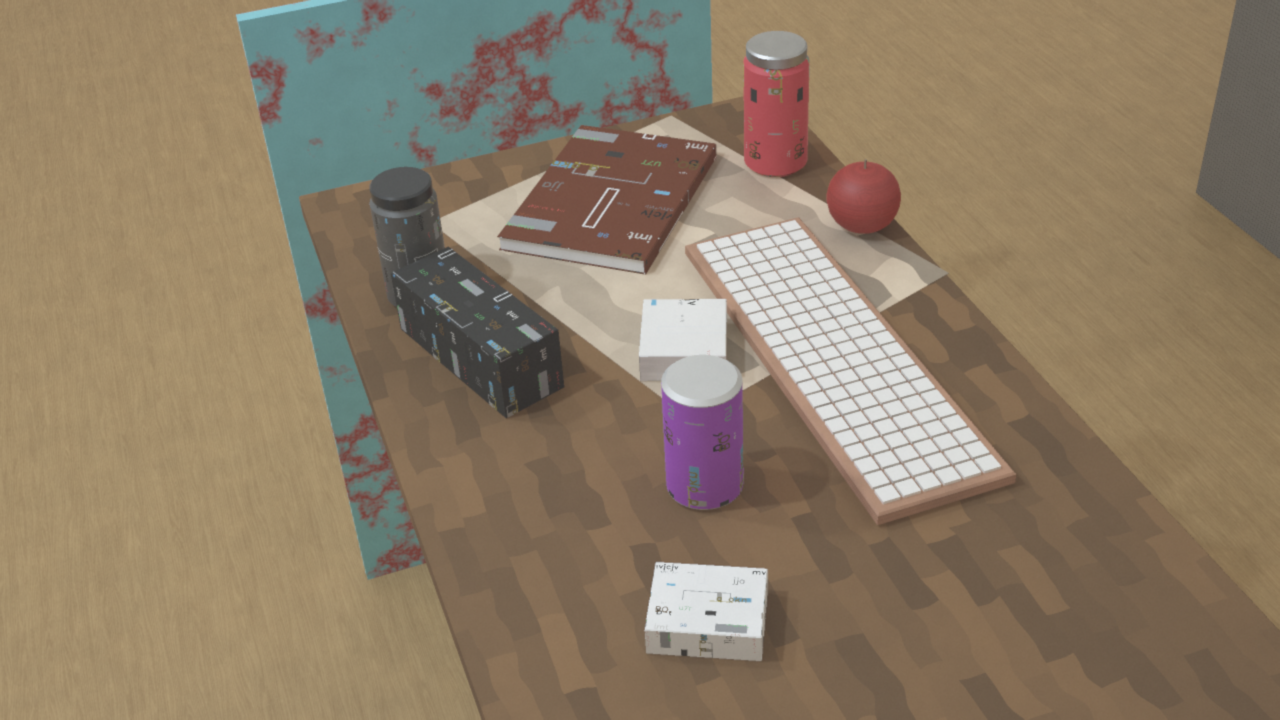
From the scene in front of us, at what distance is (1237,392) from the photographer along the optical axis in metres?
2.659

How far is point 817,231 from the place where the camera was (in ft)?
5.253

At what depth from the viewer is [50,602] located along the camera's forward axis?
240.2 centimetres

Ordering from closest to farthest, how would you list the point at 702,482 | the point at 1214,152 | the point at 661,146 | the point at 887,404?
the point at 702,482 < the point at 887,404 < the point at 661,146 < the point at 1214,152

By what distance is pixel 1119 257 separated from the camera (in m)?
2.995

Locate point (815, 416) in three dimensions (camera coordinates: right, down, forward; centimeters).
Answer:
(15.6, 5.0, 134.6)

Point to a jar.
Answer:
[776,103]

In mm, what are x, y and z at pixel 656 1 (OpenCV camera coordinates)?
(22, -471, 1988)

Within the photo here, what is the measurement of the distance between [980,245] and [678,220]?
5.125ft

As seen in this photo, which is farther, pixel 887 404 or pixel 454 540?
pixel 887 404

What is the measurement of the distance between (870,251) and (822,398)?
26.5cm

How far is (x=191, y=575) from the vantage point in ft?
7.983

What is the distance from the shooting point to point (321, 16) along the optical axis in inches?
72.45

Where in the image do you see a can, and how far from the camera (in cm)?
(703, 431), 122.1 cm

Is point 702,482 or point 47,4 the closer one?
point 702,482

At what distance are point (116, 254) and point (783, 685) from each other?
2.423 m

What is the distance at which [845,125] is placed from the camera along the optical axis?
3451mm

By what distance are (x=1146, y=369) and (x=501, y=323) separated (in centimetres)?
169.1

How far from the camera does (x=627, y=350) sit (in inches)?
57.36
